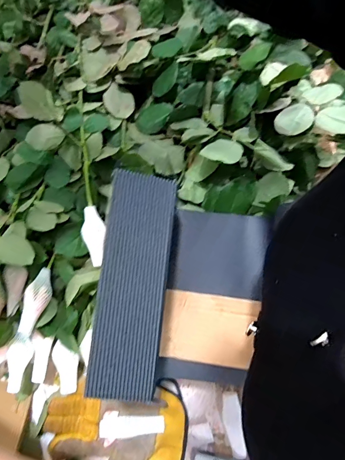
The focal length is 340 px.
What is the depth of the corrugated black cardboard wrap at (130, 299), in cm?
32.1
